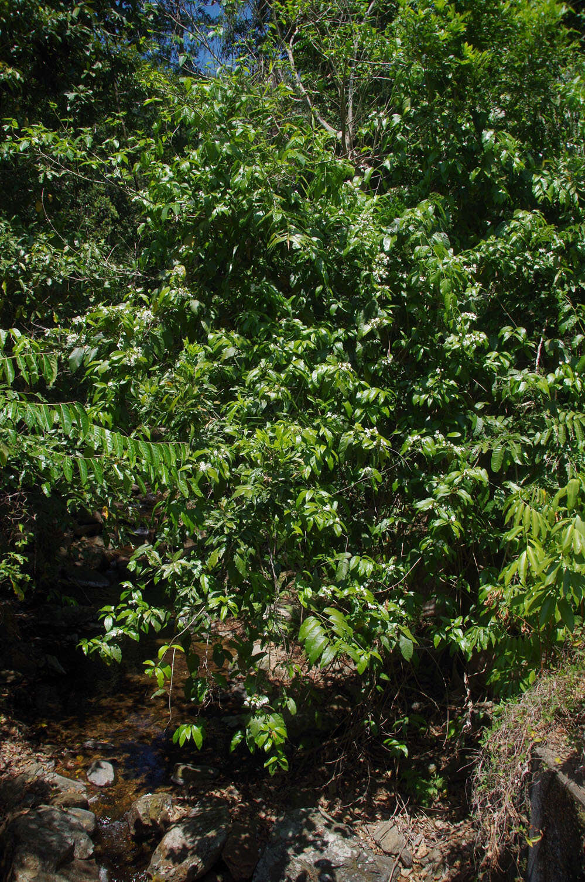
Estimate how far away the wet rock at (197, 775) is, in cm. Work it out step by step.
Edge pixels: (172, 773), (215, 777)
Actual size ≈ 30.9 cm
Apparent size = √((215 - 172)² + (777 - 773)²) = 43 px
Focal length ≈ 600 px
Distance = focal length · actual size / apparent size = 600 · 30.9 / 43 = 431.2 cm
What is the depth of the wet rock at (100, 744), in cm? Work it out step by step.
Edge pixels: (83, 742), (113, 748)
Actual size ≈ 23.5 cm
Apparent size = √((113 - 83)² + (748 - 742)²) = 31 px
Distance = focal length · actual size / apparent size = 600 · 23.5 / 31 = 454.8 cm
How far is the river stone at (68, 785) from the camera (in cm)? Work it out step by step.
Edge pixels: (45, 779), (86, 792)
Actual size ≈ 29.6 cm
Apparent size = √((86 - 45)² + (792 - 779)²) = 43 px
Distance = focal length · actual size / apparent size = 600 · 29.6 / 43 = 413.0 cm
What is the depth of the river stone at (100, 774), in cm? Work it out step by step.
Edge pixels: (86, 773), (114, 773)
Actual size ≈ 20.3 cm
Apparent size = 114 - 86 = 28 px
Distance = focal length · actual size / apparent size = 600 · 20.3 / 28 = 435.0 cm
